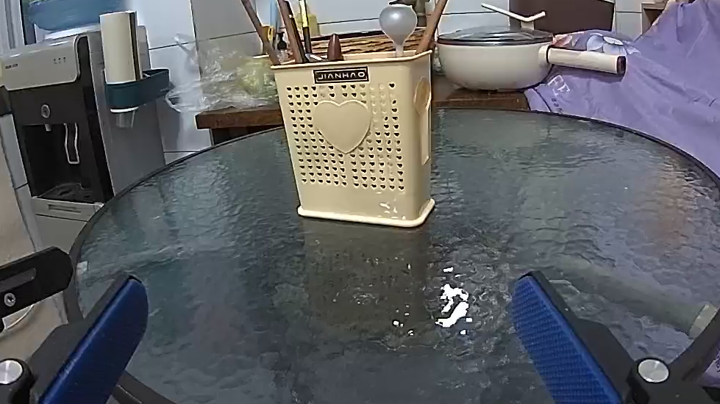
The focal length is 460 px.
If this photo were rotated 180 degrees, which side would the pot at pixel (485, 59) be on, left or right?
Left
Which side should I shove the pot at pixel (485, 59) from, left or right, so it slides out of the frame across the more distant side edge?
Right
